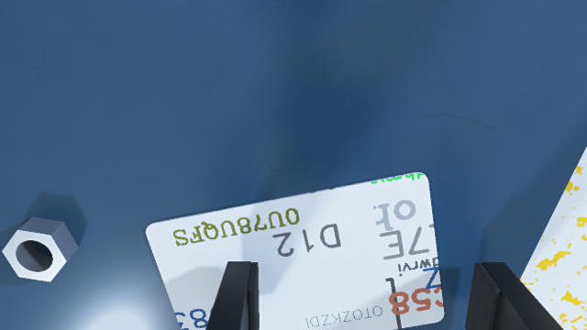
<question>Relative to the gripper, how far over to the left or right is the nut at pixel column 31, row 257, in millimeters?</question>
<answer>Probably 101 millimeters to the left.</answer>
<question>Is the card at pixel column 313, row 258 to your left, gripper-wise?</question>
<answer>Yes</answer>
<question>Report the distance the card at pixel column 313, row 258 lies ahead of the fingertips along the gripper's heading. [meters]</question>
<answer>The card at pixel column 313, row 258: 0.006 meters.</answer>
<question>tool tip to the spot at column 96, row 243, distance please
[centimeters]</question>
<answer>8.4 centimeters from the fingertips.</answer>
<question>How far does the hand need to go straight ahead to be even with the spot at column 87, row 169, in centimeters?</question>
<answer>It's 0.7 centimeters.</answer>
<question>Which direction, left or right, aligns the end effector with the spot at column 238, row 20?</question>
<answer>My answer: left.</answer>
